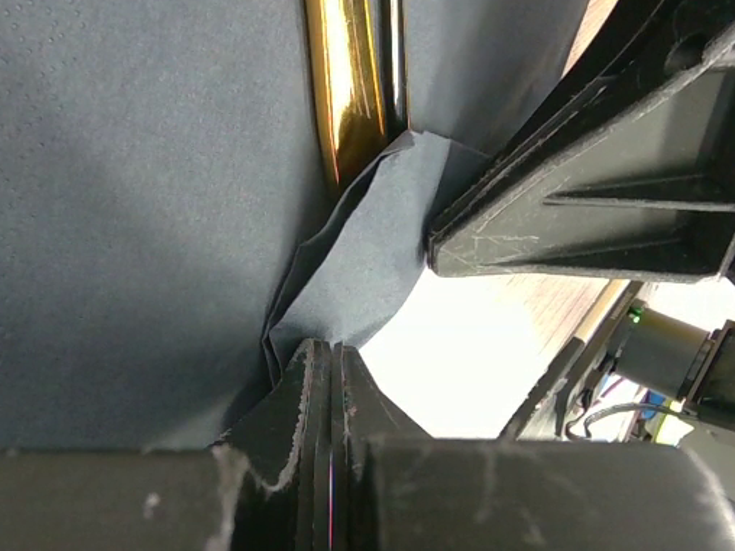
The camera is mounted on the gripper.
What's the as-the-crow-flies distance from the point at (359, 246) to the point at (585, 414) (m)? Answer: around 0.418 metres
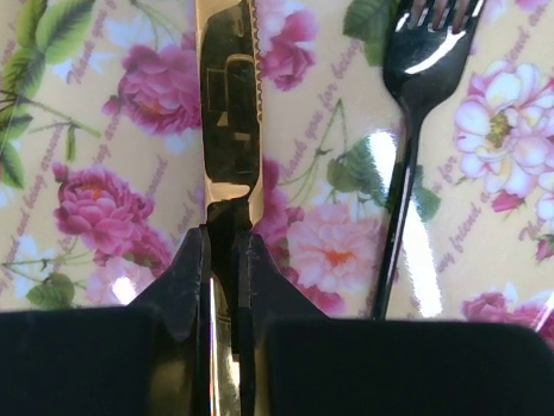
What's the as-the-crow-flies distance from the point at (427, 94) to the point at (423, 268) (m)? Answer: around 0.056 metres
